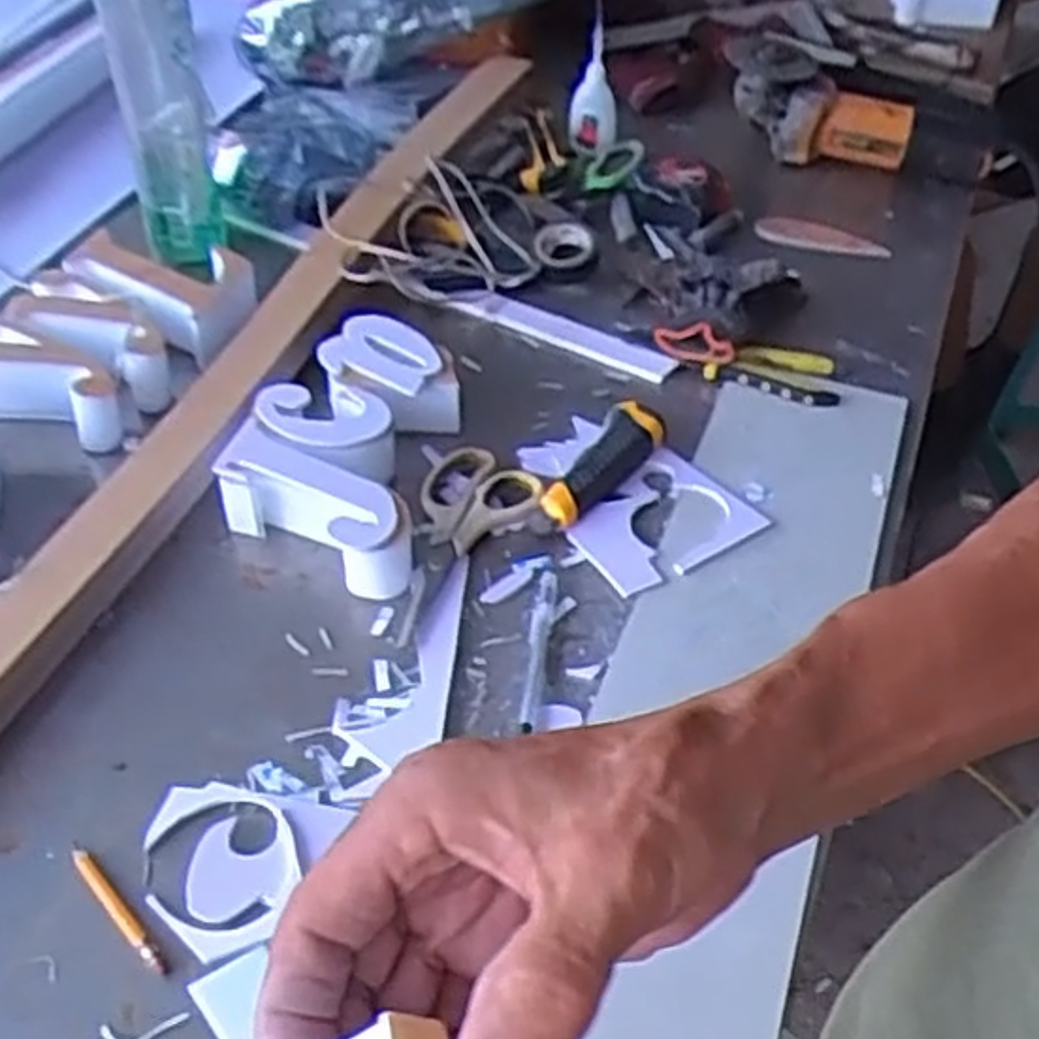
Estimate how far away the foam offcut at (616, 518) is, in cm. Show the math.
Opposite edges: (575, 417), (672, 578)
Physical span across the view ≈ 12.9 cm
Span in the image = √((672 − 575)² + (578 − 417)²) = 188 px
Focal length ≈ 1180 px
Depth = focal length × physical span / span in the image = 1180 × 12.9 / 188 = 81.0 cm
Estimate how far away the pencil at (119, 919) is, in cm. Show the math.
Opposite edges: (74, 849), (164, 975)
Physical span across the view ≈ 7.5 cm
Span in the image = √((164 − 74)² + (975 − 849)²) = 155 px
Depth = focal length × physical span / span in the image = 1180 × 7.5 / 155 = 57.1 cm
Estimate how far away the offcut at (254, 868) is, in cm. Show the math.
Opposite edges: (210, 782), (210, 965)
Physical span across the view ≈ 9.1 cm
Span in the image = 965 − 782 = 183 px
Depth = focal length × physical span / span in the image = 1180 × 9.1 / 183 = 58.7 cm
